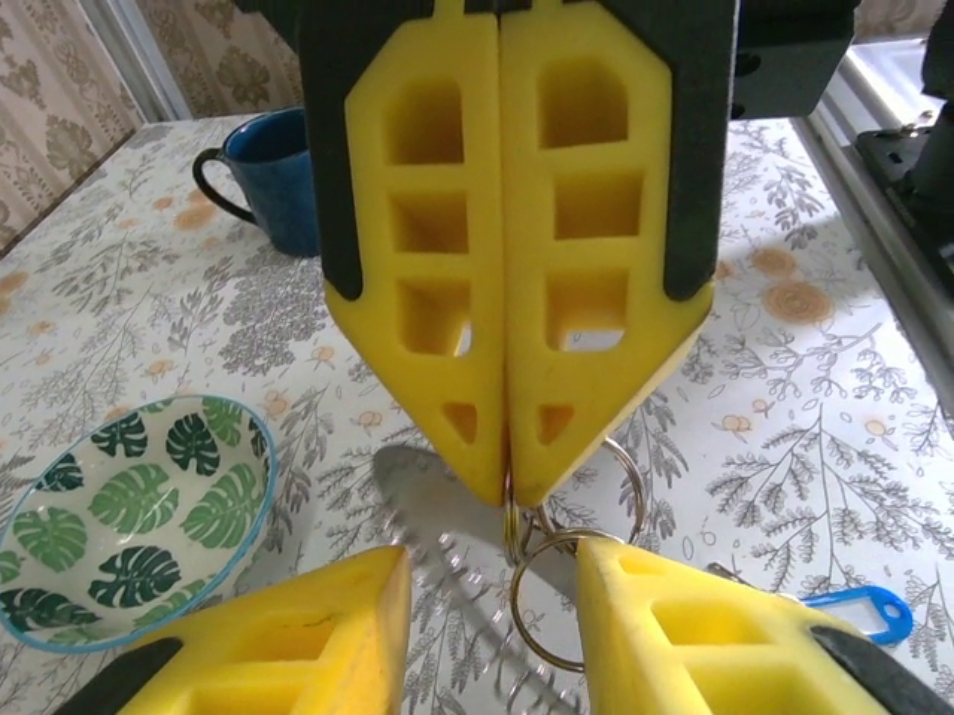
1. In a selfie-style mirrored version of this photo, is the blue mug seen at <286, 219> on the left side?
No.
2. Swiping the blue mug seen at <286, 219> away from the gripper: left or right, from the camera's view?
Left.
